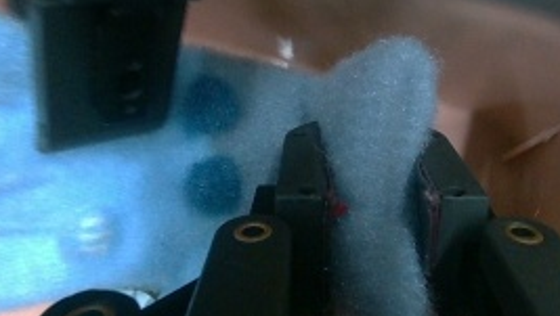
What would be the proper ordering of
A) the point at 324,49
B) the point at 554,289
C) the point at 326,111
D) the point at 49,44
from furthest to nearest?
the point at 324,49 > the point at 326,111 > the point at 49,44 > the point at 554,289

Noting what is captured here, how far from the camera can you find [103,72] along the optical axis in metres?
0.086

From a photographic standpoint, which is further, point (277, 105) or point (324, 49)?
point (324, 49)

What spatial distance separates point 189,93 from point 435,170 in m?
0.069

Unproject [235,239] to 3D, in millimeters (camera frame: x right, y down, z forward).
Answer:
(-6, 12, 67)

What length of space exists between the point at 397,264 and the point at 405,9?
0.063m

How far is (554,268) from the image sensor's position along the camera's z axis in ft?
0.195

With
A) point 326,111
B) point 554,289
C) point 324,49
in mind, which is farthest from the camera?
point 324,49

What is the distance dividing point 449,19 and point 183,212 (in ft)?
0.262

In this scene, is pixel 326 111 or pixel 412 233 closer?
pixel 412 233

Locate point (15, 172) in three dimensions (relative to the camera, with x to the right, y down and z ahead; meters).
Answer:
(-0.059, 0.003, 0.107)

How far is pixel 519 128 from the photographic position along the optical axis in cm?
14.9

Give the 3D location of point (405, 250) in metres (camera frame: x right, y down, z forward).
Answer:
(0.022, 0.016, 0.078)

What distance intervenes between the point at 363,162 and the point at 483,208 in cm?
2.5

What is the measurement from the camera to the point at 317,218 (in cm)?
7.4

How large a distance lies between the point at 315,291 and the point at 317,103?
4.4 cm

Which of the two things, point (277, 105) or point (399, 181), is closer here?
point (399, 181)

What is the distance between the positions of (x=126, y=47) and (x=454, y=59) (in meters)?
0.090

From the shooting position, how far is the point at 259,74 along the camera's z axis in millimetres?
115

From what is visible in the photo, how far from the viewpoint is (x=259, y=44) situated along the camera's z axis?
0.583ft

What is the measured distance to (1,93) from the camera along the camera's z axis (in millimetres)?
102

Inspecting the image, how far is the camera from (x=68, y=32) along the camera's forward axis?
0.250 ft

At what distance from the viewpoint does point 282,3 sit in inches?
5.36
